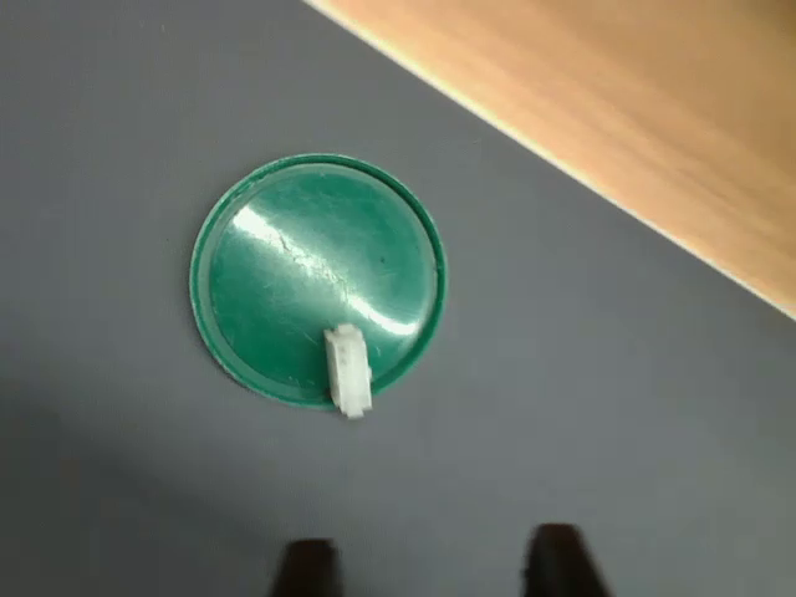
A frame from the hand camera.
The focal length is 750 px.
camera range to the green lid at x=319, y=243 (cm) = 27
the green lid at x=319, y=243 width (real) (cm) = 9
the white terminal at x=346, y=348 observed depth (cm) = 25
